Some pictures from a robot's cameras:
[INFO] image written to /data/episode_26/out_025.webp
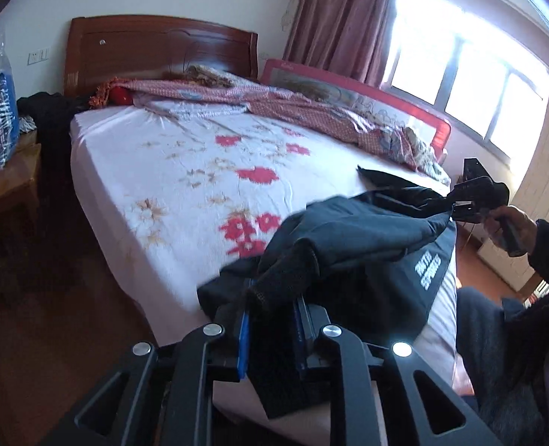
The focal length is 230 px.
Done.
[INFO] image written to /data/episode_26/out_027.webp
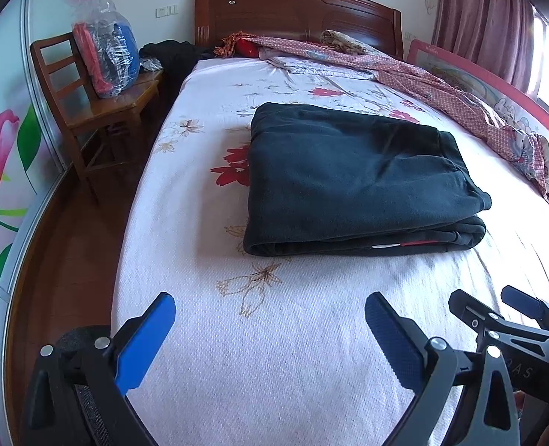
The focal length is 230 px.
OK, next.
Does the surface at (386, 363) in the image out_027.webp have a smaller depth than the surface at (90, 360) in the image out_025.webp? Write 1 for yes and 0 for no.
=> 1
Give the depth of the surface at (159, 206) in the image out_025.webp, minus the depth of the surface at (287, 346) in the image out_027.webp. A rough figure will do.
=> 19 cm
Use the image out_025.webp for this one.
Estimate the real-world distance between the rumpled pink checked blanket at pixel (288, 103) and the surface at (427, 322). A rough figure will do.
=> approximately 117 cm
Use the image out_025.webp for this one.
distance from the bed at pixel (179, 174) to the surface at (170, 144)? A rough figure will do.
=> approximately 18 cm
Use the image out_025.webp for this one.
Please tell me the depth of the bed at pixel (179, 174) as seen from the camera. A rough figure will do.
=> approximately 43 cm
